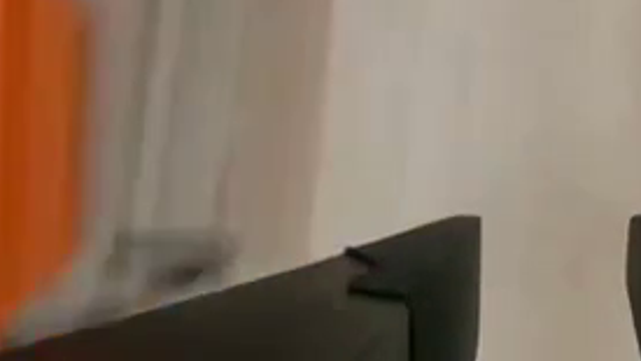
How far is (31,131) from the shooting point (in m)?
0.23

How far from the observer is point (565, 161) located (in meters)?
0.40

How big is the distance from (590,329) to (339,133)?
0.576 ft

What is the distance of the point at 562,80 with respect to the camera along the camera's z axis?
0.40m

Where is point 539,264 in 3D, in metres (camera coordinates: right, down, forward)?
(0.120, 0.047, 0.403)

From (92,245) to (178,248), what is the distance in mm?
44

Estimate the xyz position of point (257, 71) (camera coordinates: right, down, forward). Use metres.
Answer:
(-0.032, -0.061, 0.429)

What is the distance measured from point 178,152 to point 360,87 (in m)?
0.10

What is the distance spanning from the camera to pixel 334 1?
0.42 metres

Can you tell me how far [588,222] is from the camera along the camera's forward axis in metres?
0.40

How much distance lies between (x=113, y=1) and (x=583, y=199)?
27.9 centimetres

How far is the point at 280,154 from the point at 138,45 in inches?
3.82

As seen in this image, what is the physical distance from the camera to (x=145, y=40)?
17.13 inches

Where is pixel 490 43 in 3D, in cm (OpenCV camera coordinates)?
(9.4, -7.6, 40.8)

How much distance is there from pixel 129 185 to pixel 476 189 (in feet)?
0.62

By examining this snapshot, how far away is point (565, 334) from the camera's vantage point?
15.80 inches

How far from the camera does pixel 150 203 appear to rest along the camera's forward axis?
1.439 feet

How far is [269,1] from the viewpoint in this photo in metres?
0.42
